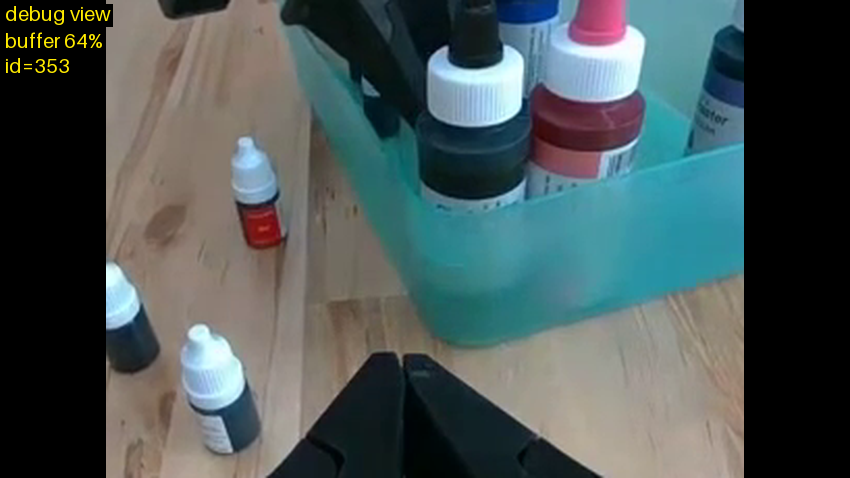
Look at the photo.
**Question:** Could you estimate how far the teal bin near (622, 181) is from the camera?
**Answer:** 20 centimeters

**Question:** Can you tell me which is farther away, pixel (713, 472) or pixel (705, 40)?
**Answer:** pixel (705, 40)

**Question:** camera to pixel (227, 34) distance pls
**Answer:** 46 centimeters

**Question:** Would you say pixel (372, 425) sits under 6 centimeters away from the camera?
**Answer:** no

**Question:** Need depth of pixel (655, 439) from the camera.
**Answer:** 21 centimeters

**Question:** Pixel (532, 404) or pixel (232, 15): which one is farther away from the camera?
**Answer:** pixel (232, 15)

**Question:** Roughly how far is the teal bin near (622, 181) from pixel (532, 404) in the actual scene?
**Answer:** 8 centimeters

